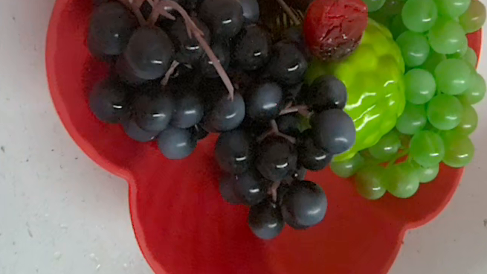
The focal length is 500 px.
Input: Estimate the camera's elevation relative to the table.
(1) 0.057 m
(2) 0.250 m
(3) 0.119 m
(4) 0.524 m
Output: (2) 0.250 m
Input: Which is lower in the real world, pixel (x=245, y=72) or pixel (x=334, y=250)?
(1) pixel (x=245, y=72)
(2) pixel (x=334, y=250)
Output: (2) pixel (x=334, y=250)
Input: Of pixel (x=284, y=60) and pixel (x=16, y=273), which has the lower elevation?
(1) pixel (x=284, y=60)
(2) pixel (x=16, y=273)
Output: (2) pixel (x=16, y=273)
